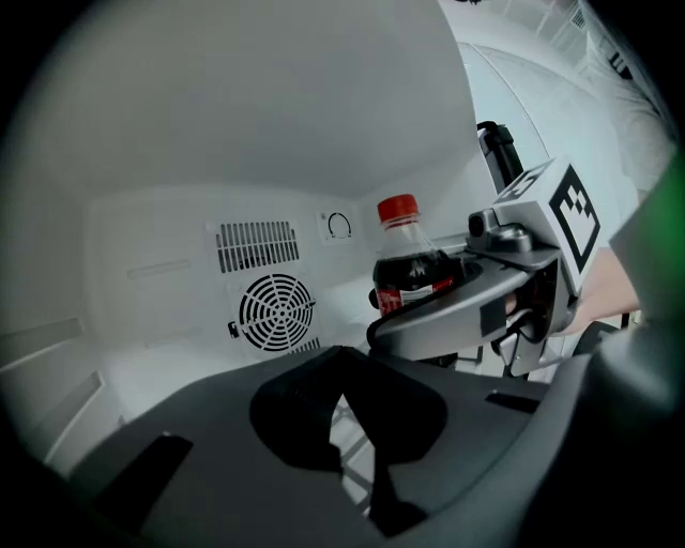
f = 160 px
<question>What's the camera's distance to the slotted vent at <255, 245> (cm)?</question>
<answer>15.1 cm</answer>
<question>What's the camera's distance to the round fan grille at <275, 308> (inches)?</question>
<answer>6.1 in</answer>
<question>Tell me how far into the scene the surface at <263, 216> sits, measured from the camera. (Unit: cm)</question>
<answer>15.9 cm</answer>
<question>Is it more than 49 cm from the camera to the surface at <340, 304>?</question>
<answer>no</answer>
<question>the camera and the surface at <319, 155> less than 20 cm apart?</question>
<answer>yes</answer>
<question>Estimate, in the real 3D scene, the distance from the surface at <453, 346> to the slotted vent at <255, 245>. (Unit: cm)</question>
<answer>17.9 cm</answer>
